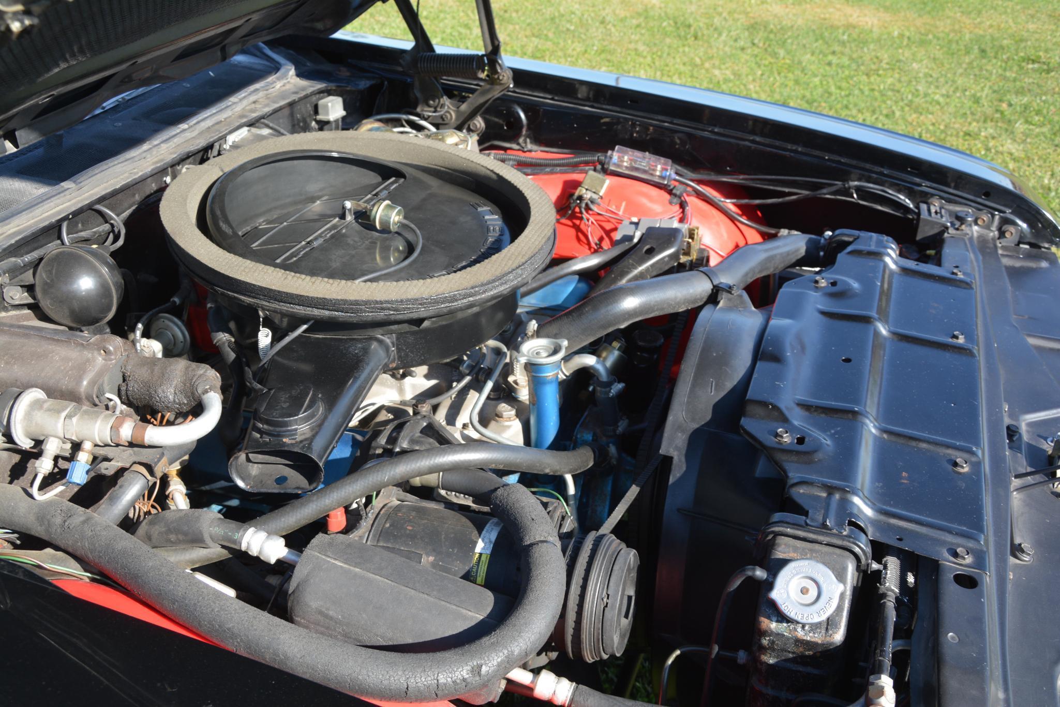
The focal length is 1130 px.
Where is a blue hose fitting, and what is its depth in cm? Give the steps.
Location: (543, 387)
Opposite edges: (543, 338), (544, 448)
Span in pixels = √((544 - 543)² + (448 - 338)²) = 110 px
True span ≈ 11.5 cm
Depth = focal length × true span / span in pixels = 1130 × 11.5 / 110 = 118.1 cm
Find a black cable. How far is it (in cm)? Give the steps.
Location: (794, 178)
Opposite edges: (680, 174), (915, 206)
Span in pixels = √((915 - 680)² + (206 - 174)²) = 237 px
True span ≈ 34.1 cm
Depth = focal length × true span / span in pixels = 1130 × 34.1 / 237 = 162.6 cm
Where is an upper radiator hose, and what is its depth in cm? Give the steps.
Location: (677, 289)
Opposite edges: (537, 335), (826, 239)
Span in pixels = √((826 - 537)² + (335 - 239)²) = 305 px
True span ≈ 34.0 cm
Depth = focal length × true span / span in pixels = 1130 × 34.0 / 305 = 126.0 cm
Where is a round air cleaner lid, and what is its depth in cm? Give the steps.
Location: (354, 231)
Opposite edges: (163, 222), (551, 234)
Span in pixels = √((551 - 163)² + (234 - 222)²) = 388 px
True span ≈ 42.2 cm
Depth = focal length × true span / span in pixels = 1130 × 42.2 / 388 = 122.9 cm
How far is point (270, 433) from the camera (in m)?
1.047
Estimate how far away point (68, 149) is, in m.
1.338
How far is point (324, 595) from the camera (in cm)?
97.8
